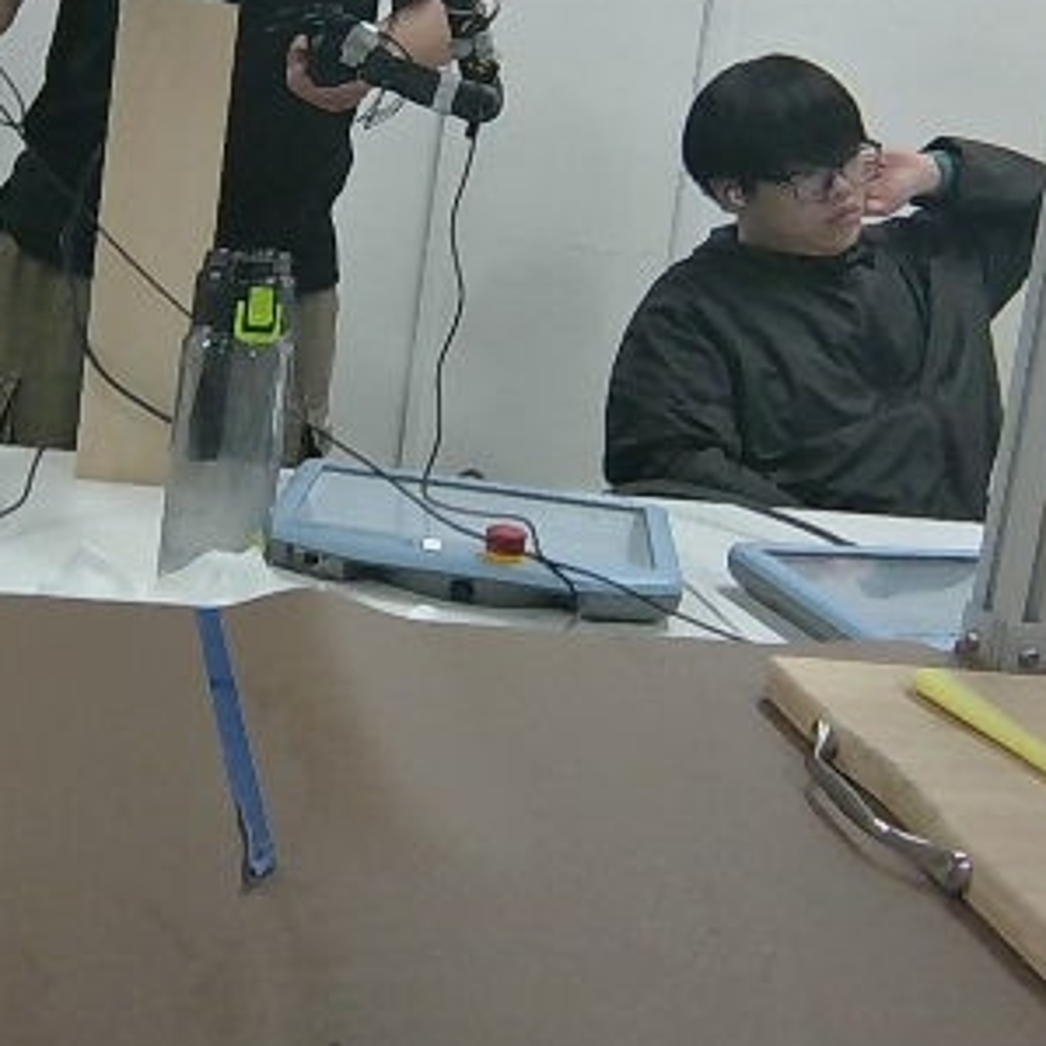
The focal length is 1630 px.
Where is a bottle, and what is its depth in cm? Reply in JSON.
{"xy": [236, 372], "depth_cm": 96.7}
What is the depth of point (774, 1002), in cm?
45.5
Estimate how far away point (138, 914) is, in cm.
46.4
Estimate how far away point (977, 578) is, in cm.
78.0
